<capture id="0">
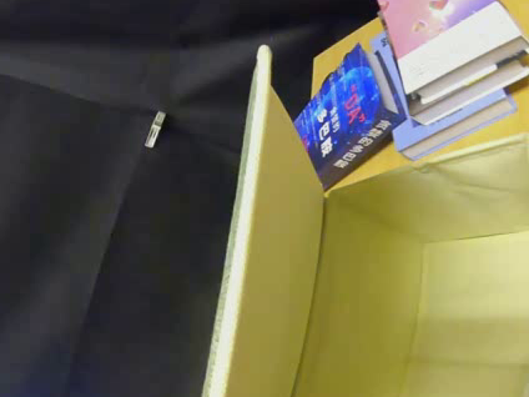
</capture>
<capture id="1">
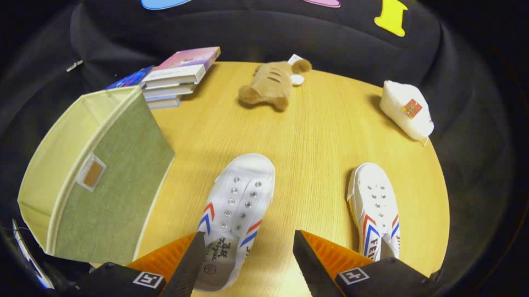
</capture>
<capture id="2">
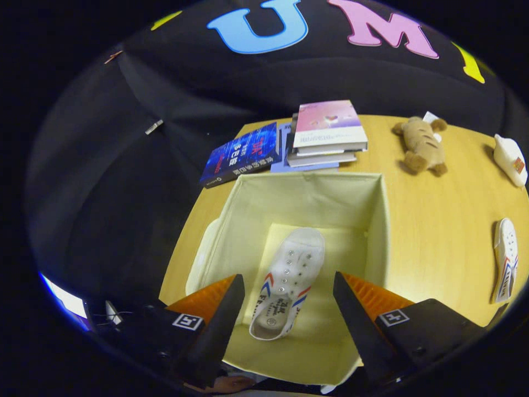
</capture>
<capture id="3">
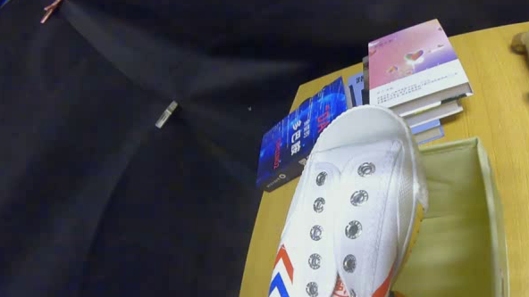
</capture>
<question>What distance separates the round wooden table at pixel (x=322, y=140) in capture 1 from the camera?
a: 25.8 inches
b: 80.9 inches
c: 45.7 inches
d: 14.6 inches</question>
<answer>d</answer>
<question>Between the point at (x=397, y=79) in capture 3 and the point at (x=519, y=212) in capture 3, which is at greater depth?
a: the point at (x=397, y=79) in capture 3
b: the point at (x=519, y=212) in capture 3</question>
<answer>a</answer>
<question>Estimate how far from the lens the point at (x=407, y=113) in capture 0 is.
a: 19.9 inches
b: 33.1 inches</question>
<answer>a</answer>
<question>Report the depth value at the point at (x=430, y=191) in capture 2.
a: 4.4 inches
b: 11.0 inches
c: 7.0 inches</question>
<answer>b</answer>
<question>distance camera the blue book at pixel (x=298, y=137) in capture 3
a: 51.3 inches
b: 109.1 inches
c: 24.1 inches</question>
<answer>c</answer>
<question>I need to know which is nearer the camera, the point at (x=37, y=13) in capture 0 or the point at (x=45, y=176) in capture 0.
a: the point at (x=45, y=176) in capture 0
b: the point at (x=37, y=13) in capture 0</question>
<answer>b</answer>
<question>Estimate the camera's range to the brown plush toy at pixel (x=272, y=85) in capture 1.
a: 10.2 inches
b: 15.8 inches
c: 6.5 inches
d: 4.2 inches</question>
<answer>b</answer>
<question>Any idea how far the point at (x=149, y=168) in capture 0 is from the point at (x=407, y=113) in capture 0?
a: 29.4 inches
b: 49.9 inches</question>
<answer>a</answer>
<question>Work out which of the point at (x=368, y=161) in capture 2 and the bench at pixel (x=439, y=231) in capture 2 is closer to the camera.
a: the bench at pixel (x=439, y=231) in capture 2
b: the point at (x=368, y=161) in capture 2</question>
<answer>a</answer>
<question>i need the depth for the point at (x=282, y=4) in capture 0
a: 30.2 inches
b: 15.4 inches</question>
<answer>a</answer>
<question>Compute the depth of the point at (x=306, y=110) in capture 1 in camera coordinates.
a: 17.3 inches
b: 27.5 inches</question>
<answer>a</answer>
